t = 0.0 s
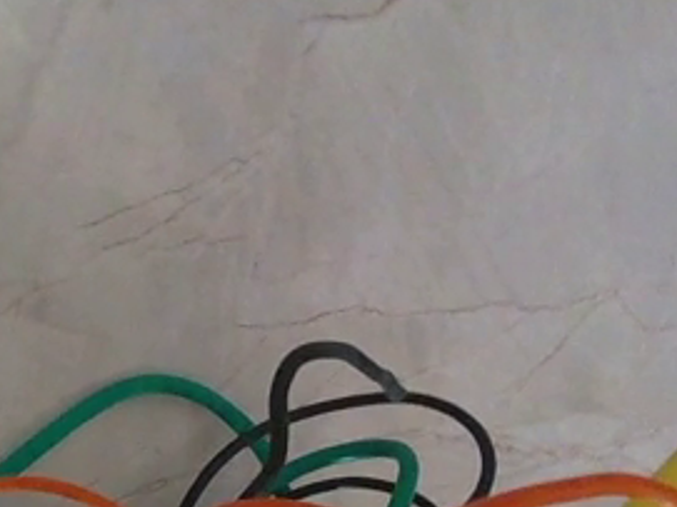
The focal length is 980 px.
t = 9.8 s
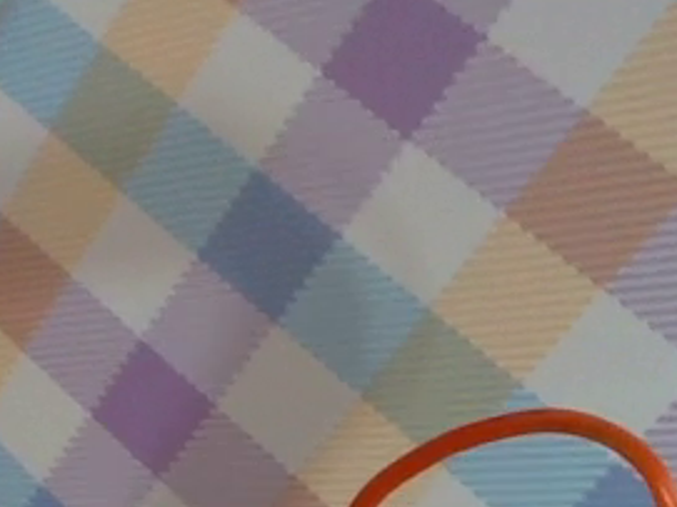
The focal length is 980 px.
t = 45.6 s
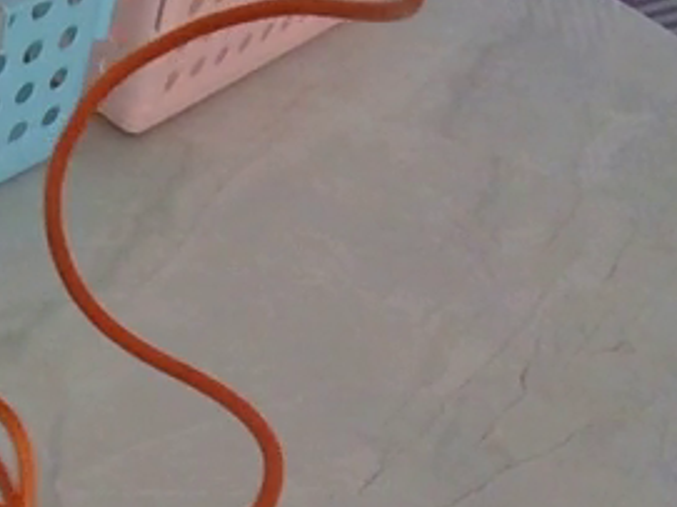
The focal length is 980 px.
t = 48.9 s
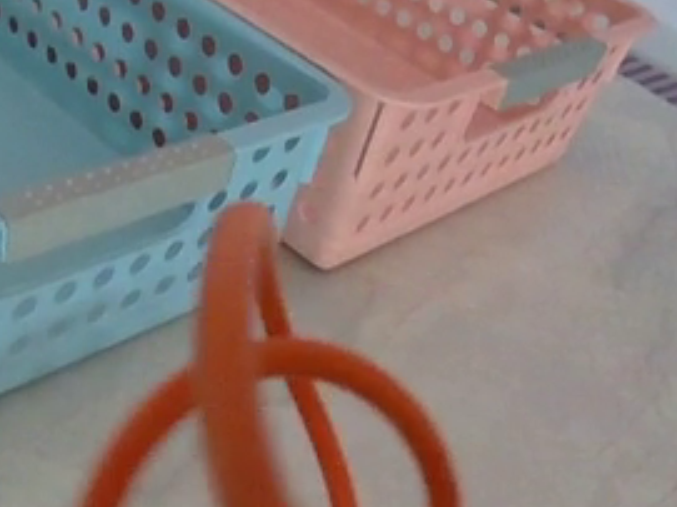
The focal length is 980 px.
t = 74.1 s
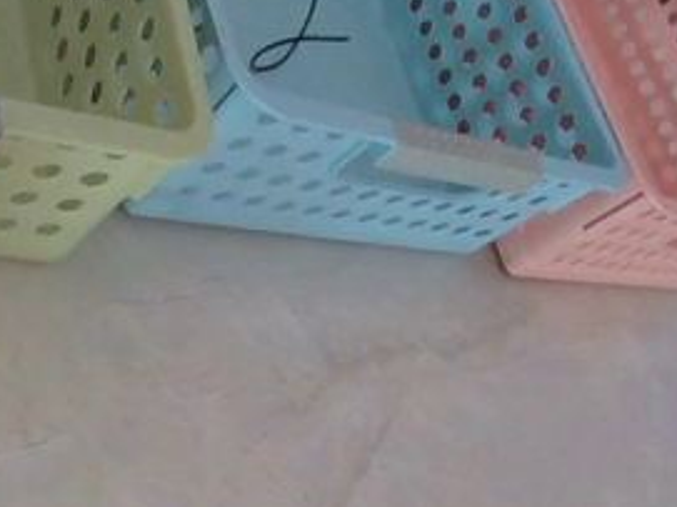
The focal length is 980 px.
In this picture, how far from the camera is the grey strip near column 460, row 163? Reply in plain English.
About 0.354 meters from the camera.
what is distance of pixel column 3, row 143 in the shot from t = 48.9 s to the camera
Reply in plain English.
Roughly 0.405 meters.
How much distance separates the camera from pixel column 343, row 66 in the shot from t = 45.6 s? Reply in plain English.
0.445 meters from the camera.
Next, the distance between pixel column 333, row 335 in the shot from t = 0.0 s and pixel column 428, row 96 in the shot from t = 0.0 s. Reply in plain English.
Straight line: 0.050 meters.
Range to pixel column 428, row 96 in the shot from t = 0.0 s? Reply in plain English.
I'd say 0.191 meters.
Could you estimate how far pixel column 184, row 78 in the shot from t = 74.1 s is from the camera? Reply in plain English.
Close to 0.282 meters.
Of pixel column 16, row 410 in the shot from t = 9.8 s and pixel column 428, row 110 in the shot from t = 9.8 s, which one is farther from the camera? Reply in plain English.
That would be pixel column 16, row 410 in the shot from t = 9.8 s.
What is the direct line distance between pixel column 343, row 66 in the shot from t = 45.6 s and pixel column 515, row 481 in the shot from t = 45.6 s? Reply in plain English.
It's about 0.212 meters.
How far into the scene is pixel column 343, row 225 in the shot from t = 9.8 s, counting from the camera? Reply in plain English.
It's about 0.771 meters away.
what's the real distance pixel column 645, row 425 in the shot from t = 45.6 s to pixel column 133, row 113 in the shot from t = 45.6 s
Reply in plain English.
Looks like 0.210 meters.
